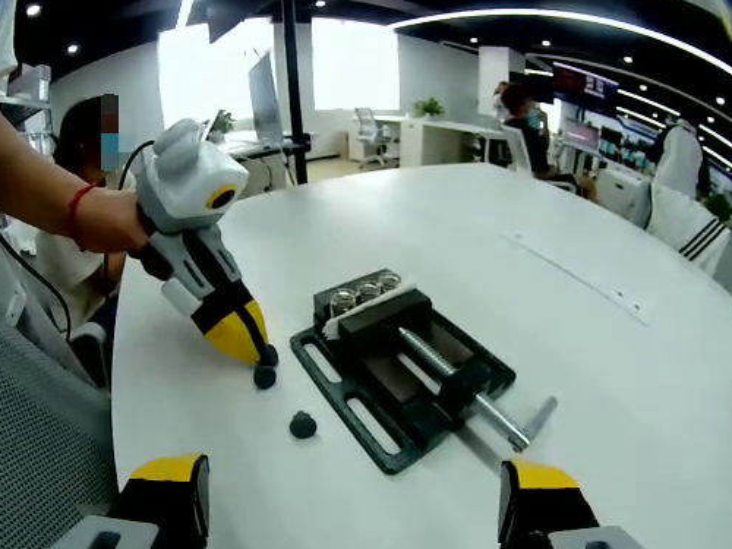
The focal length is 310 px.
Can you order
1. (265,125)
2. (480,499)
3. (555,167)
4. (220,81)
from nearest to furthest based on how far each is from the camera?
(480,499)
(265,125)
(555,167)
(220,81)

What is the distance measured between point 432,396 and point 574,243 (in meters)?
0.489

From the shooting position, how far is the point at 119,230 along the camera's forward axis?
185 mm

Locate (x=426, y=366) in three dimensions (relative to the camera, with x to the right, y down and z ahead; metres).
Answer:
(0.044, 0.065, 0.211)

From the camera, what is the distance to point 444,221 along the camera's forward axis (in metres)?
0.534

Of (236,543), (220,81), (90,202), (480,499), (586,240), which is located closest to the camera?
(236,543)

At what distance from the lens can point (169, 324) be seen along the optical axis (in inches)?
11.46

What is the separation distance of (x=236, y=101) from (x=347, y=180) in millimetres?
3892

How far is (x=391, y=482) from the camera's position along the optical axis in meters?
0.164

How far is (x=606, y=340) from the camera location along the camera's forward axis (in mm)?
276

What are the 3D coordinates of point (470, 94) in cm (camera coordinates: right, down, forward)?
(205.5, -355.5, 507.3)

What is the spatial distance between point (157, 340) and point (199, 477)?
0.725 feet

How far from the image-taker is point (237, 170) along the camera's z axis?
0.719 ft

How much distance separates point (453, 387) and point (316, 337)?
0.438 ft

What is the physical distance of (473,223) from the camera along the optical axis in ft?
1.764

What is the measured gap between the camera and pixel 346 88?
13.716 feet

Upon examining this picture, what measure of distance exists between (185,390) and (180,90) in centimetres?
448.7

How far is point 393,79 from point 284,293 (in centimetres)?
524.6

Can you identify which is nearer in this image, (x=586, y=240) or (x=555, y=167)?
(x=586, y=240)

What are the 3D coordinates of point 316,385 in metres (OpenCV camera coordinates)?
(-0.038, 0.088, 0.232)

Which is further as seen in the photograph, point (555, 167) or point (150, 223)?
point (555, 167)

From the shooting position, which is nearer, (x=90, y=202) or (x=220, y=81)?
(x=90, y=202)

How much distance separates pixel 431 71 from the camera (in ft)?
15.010
